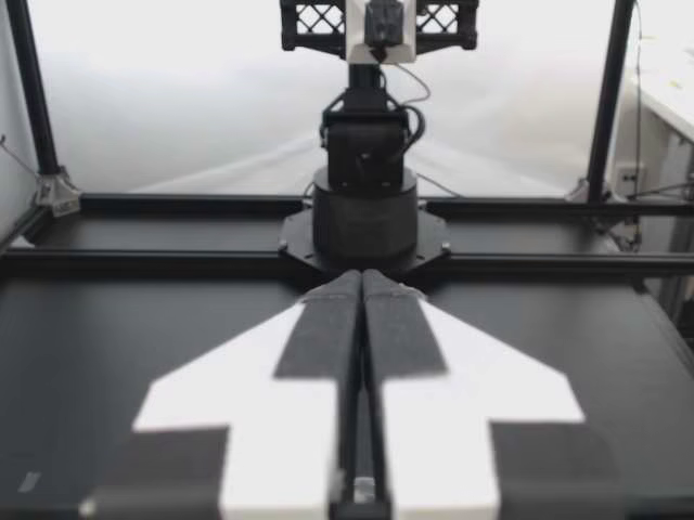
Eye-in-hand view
The spot at pixel 82,226 has a depth from the camera of 89.9 cm.
Along the camera's viewing axis, the spot at pixel 592,260 is 78.9 cm out.
The image puts the spot at pixel 562,204 at a depth of 92.2 cm.
How much farther the spot at pixel 508,234 is than the spot at pixel 47,385 from the camera: 26.7 cm.
